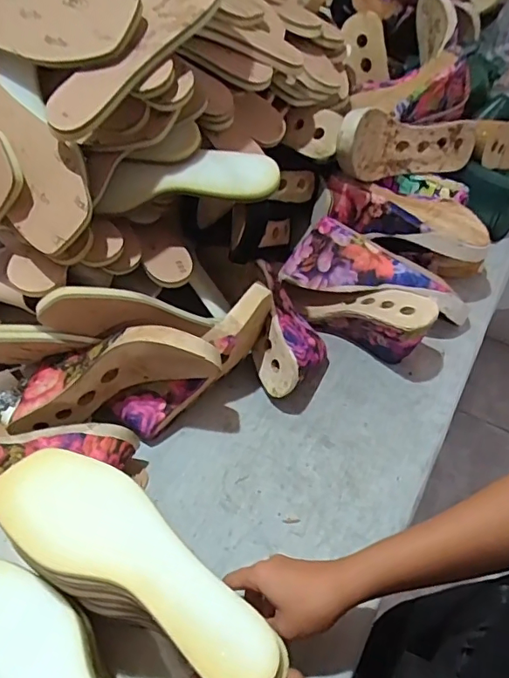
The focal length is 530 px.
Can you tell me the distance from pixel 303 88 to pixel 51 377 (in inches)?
18.16

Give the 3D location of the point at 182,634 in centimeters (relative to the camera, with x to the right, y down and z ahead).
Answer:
(-4.6, 19.1, 32.1)

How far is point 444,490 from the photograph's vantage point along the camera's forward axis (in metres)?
1.397

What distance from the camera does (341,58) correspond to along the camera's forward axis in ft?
2.516

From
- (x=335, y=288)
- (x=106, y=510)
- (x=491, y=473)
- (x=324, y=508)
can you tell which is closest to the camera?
(x=106, y=510)

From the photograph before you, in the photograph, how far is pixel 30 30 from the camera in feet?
1.683

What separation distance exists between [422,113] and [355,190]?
18.2 cm

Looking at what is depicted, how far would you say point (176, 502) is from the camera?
21.67 inches

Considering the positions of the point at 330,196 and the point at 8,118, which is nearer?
the point at 8,118

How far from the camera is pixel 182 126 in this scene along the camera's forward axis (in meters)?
0.559

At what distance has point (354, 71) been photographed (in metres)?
0.817

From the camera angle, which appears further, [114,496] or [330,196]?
[330,196]

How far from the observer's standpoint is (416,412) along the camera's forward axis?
2.053 feet

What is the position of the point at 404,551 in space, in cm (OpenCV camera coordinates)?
(11.4, 16.3, 38.6)

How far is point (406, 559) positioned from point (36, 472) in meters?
0.288

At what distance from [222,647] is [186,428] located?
314 mm

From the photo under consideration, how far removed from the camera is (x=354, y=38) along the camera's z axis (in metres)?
0.803

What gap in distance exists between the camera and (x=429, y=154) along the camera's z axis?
73.6cm

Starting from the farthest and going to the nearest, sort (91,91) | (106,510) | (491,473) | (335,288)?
(491,473), (335,288), (91,91), (106,510)

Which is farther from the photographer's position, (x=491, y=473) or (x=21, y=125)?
(x=491, y=473)

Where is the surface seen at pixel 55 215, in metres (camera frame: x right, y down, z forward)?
(-0.187, -0.113, 0.507)

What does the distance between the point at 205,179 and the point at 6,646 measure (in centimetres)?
44.5

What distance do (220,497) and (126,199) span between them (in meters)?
0.332
